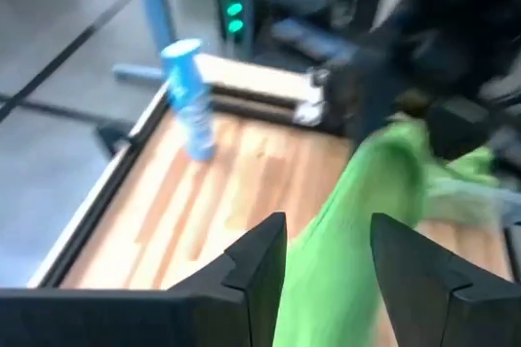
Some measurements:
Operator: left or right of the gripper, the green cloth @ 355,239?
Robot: right
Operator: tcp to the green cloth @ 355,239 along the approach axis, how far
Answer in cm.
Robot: 3.0
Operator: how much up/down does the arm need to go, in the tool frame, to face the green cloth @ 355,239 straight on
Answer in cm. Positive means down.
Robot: +2.3
